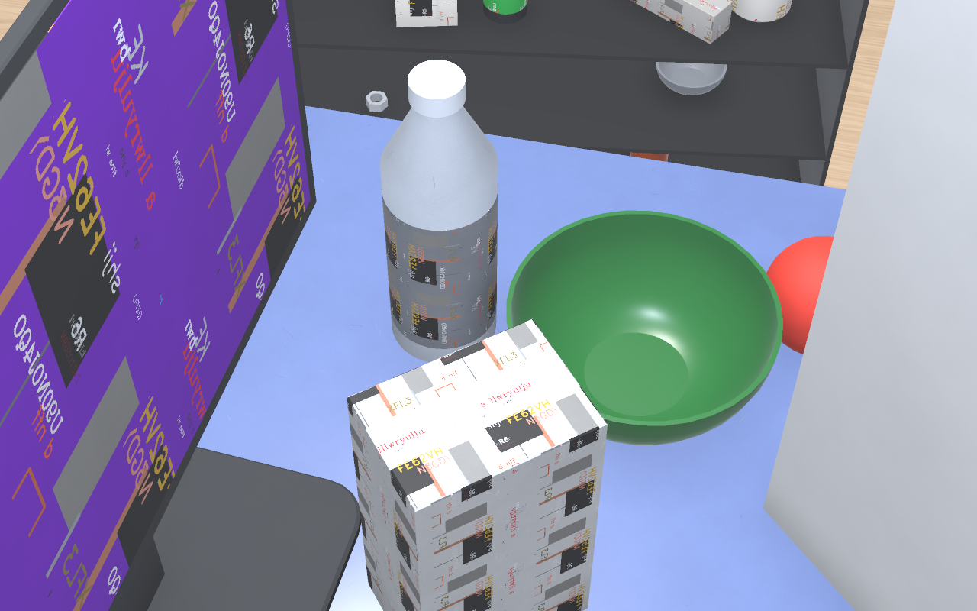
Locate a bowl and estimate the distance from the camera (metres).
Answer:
(652, 320), 0.959 metres

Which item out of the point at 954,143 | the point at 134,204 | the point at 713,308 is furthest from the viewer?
the point at 713,308

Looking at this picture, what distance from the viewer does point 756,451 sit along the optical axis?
905mm

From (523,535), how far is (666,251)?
269 millimetres

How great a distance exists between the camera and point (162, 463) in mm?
773

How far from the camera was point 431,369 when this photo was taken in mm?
725

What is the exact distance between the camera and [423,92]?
2.633 feet

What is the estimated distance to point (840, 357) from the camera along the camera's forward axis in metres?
0.742

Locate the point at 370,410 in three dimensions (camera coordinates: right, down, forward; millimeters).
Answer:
(-54, 48, 710)

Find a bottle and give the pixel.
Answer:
[440,218]

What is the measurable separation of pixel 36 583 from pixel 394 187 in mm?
293

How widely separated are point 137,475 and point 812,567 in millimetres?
369

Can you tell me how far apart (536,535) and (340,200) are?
35.4 centimetres

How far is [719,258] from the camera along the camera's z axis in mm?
936

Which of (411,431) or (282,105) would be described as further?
(282,105)

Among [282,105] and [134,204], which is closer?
[134,204]

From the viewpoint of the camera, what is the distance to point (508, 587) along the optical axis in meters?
0.775

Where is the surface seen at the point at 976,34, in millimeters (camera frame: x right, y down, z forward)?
(178, -98, 568)

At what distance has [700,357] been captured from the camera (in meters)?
0.940
